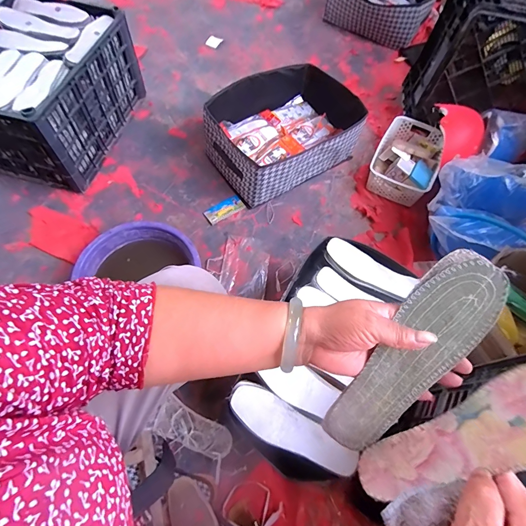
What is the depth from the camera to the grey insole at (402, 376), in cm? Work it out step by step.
Edges: (489, 260), (343, 446)
Real span parallel to the image plane ≈ 22.5 cm
Span in pixels = √((489 - 343)² + (446 - 260)²) = 236 px
Focal length ≈ 330 px
Distance = focal length · real span / span in pixels = 330 · 22.5 / 236 = 31.5 cm
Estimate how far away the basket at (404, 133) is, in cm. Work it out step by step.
Edges: (421, 121), (389, 200)
Real span parallel to the image plane ≈ 27.8 cm
Span in pixels = √((421 - 389)² + (200 - 121)²) = 85 px
Distance = focal length · real span / span in pixels = 330 · 27.8 / 85 = 107.9 cm
